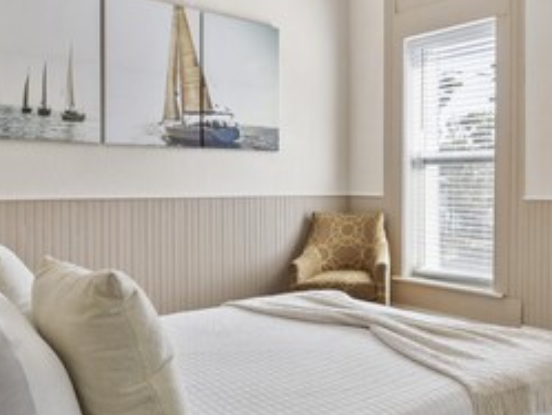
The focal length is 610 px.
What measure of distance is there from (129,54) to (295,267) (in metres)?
1.70

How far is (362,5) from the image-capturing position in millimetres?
4632

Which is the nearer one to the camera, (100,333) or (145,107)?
(100,333)

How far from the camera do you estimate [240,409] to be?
1598mm

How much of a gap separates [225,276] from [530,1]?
2.63m

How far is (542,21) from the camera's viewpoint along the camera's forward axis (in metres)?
3.37

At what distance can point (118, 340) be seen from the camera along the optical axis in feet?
4.35

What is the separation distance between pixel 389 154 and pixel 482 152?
776mm

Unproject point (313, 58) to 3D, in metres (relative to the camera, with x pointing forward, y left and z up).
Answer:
(4.59, -0.31, 1.13)

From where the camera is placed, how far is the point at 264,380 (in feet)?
5.90

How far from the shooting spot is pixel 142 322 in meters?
1.35

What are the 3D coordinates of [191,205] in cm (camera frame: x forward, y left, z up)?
(405, 50, 2)

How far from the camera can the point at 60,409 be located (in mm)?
1238

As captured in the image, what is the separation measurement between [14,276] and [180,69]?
7.51 feet

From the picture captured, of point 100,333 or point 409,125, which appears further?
point 409,125

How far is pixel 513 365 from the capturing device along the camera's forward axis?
1.80m

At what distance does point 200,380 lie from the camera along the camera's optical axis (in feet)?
6.09

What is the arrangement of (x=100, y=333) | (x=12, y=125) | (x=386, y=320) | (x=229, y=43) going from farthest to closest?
1. (x=229, y=43)
2. (x=12, y=125)
3. (x=386, y=320)
4. (x=100, y=333)

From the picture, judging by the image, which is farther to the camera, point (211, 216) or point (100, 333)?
point (211, 216)

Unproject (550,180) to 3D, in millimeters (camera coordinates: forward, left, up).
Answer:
(3370, -1628, 158)

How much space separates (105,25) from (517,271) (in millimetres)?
2829

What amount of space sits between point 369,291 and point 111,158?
1797mm

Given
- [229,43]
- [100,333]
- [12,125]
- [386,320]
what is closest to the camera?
[100,333]
